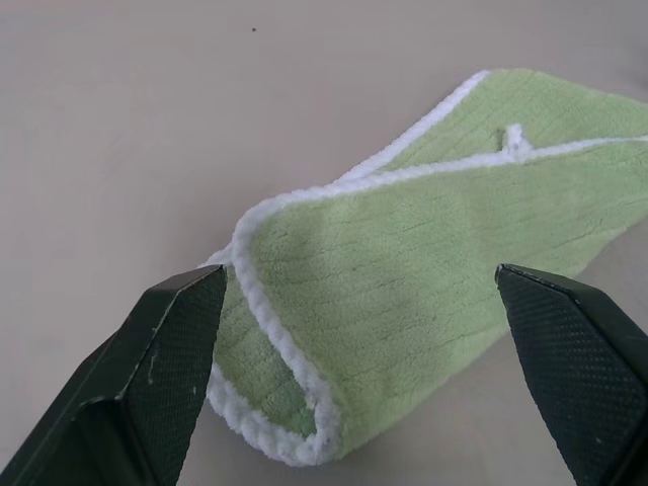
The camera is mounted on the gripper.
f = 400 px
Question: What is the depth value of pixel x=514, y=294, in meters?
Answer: around 0.096 m

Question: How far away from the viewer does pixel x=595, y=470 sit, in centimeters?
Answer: around 6.5 cm

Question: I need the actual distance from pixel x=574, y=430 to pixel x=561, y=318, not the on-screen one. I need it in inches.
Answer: around 0.8 in

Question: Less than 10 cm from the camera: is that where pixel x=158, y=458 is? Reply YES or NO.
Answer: YES

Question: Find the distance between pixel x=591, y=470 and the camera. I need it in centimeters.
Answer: around 6.7 cm

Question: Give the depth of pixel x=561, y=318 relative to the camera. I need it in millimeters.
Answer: around 76 mm

